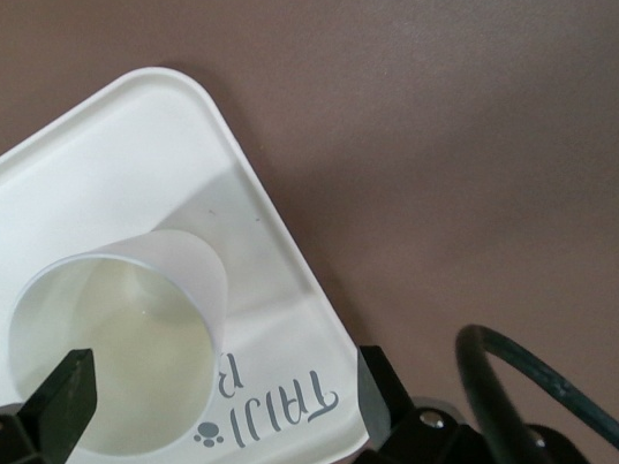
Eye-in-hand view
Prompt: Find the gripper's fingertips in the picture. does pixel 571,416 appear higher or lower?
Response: In the picture, pixel 571,416 appears lower than the gripper's fingertips.

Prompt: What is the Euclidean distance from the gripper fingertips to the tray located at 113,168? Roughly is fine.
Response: 0.12 metres from the fingertips.

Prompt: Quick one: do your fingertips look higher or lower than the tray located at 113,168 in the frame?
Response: In the frame, the fingertips appear lower than the tray located at 113,168.

